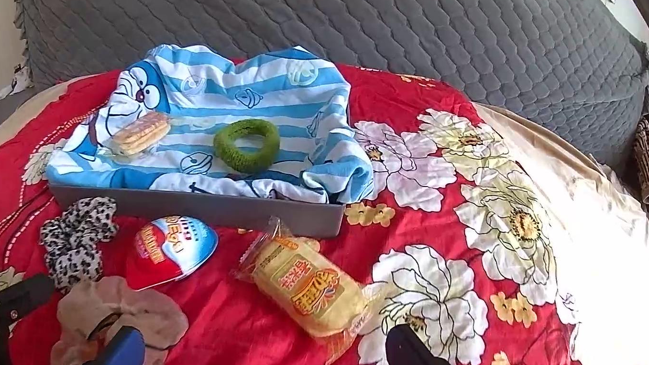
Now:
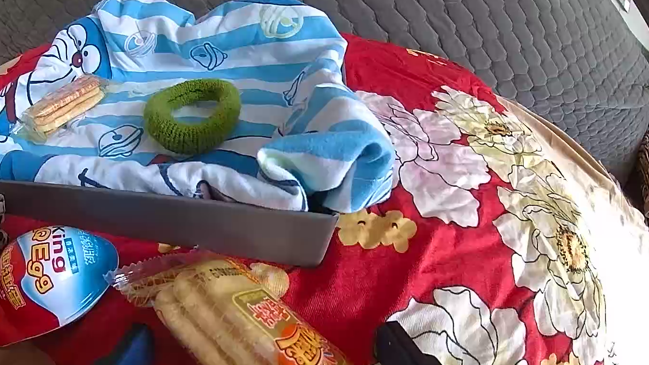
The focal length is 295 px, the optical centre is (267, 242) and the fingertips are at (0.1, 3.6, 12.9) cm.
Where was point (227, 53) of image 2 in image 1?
[262, 96]
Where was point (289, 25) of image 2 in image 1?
[308, 75]
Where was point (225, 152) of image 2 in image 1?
[275, 172]
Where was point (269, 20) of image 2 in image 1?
[294, 72]
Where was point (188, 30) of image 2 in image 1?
[232, 77]
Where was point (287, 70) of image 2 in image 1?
[308, 108]
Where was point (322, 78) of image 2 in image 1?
[334, 122]
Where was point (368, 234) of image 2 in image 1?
[364, 217]
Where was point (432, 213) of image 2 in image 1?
[406, 204]
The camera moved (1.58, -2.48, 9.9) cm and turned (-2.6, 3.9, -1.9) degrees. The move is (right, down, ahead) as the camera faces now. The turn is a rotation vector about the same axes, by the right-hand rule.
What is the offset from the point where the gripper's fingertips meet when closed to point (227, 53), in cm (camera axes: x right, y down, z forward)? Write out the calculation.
Same point in image 1: (262, 96)
Lens distortion: too large to triangulate
Depth: about 23.7 cm
Right of the camera: about -3.9 cm
Down from the camera: about -18.0 cm
From the fingertips = (right, down, depth) - fingertips = (-3.9, -18.0, 23.7) - (0.1, 3.6, 12.9) = (-4.0, -21.6, 10.8) cm
Between the fingers? no
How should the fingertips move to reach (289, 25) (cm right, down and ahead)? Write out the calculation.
Same point in image 1: (308, 75)
Lens distortion: too large to triangulate
Depth: about 20.3 cm
Right of the camera: about 1.8 cm
Down from the camera: about -18.8 cm
From the fingertips = (right, down, depth) - fingertips = (1.8, -18.8, 20.3) - (0.1, 3.6, 12.9) = (1.7, -22.4, 7.4) cm
Between the fingers? no
